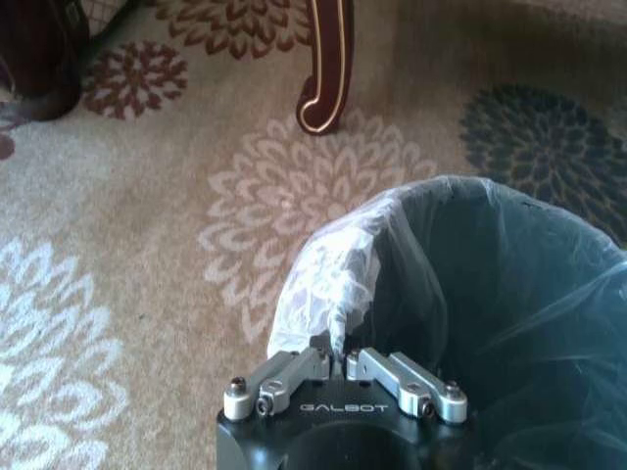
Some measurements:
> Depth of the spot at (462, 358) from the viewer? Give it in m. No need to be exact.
Roughly 0.26m.
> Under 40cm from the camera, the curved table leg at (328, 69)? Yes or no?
No
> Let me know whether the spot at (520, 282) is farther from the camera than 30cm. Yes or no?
No
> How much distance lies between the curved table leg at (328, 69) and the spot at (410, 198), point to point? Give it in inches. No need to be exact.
Roughly 15in in a straight line.
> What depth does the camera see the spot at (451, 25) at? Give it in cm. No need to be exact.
Around 88cm.
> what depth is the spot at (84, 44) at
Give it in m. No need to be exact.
Roughly 0.67m from the viewpoint.
